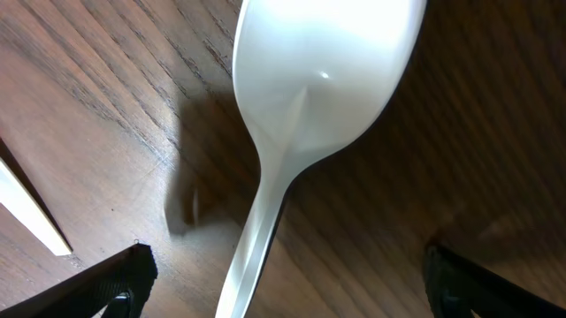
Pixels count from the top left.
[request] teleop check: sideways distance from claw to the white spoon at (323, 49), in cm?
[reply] 1.0 cm to the right
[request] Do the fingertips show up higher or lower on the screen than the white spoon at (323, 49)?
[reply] lower
